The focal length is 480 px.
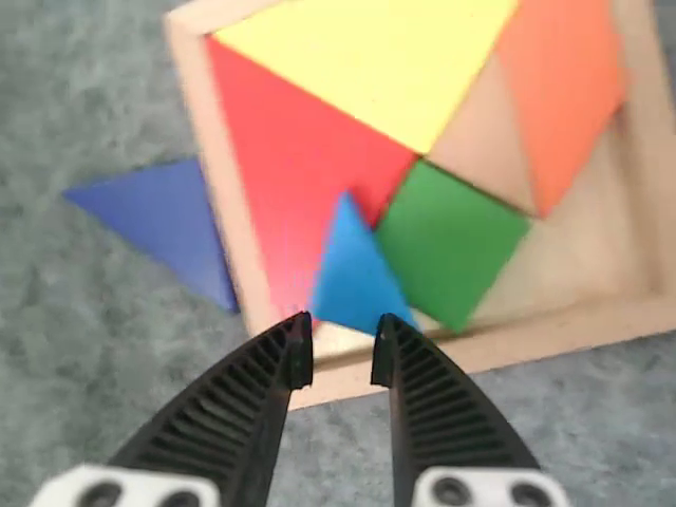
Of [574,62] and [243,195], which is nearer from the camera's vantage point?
[574,62]

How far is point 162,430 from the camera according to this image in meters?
0.086

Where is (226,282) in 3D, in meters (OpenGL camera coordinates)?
(-0.033, -0.011, -0.148)

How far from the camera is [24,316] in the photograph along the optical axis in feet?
0.570

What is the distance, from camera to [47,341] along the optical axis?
0.174 meters

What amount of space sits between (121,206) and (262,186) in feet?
0.157

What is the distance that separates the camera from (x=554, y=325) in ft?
0.452

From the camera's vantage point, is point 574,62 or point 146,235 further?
point 146,235

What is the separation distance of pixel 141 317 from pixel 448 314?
0.104 meters

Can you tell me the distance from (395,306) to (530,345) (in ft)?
0.145

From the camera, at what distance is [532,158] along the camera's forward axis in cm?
13.0

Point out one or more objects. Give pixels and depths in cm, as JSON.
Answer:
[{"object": "green square", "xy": [448, 239], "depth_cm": 13.5}, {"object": "dark blue triangle", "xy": [164, 227], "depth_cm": 15.1}, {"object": "yellow triangle", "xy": [369, 57], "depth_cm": 13.6}, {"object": "small light-blue triangle", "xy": [353, 279], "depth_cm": 13.0}, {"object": "red triangle", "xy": [285, 180], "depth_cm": 14.3}, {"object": "square wooden tray", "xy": [527, 336], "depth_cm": 14.0}]

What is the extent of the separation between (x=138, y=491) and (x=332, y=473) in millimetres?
103

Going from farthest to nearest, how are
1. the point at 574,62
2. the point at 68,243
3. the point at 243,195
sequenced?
the point at 68,243
the point at 243,195
the point at 574,62

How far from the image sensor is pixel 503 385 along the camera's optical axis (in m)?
0.146

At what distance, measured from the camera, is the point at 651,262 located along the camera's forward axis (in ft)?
0.435

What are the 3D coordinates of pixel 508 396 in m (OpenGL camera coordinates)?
(0.053, -0.045, -0.146)

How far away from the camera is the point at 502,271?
14.1 cm
